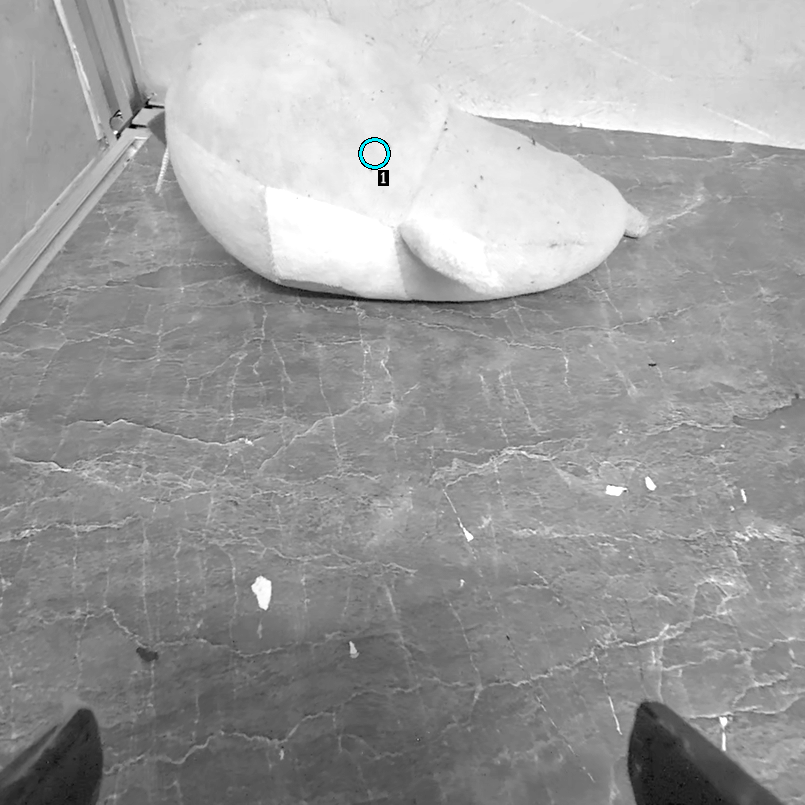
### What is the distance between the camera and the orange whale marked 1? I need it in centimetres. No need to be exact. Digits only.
19

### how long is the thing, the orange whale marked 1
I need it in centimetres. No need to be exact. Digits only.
16

